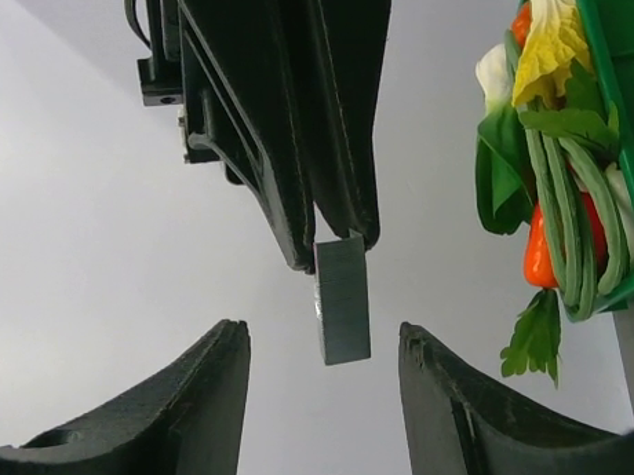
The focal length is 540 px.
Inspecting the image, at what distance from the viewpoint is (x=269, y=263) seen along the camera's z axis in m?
0.731

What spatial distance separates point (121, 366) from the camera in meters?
0.727

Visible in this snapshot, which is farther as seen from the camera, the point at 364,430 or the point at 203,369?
the point at 364,430

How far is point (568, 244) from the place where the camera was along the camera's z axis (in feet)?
1.483

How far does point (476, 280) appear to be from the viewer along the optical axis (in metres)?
0.686

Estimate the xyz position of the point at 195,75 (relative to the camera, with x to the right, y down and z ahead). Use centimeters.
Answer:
(-3.7, -5.0, 17.0)

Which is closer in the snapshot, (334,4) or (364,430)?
(334,4)

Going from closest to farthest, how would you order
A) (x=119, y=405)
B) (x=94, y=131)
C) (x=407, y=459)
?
1. (x=119, y=405)
2. (x=407, y=459)
3. (x=94, y=131)

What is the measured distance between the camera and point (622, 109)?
0.419 metres

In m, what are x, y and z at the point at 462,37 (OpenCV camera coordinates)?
(0.204, -0.279, 0.765)

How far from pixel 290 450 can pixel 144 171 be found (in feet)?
1.432

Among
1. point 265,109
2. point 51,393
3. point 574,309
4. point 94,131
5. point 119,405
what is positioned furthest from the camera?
point 94,131

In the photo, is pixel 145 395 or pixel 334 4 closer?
pixel 145 395

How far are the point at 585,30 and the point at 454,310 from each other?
35.4 centimetres

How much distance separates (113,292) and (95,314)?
0.039 meters

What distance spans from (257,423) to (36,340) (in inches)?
13.27

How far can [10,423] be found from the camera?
739mm

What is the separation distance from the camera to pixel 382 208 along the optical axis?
72.3cm

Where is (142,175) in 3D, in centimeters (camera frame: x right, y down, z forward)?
(-24.8, -8.7, 78.4)

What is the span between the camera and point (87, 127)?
0.815 meters

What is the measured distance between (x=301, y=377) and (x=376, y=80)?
589mm

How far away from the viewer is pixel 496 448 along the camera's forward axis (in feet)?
0.211

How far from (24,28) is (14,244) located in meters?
0.345
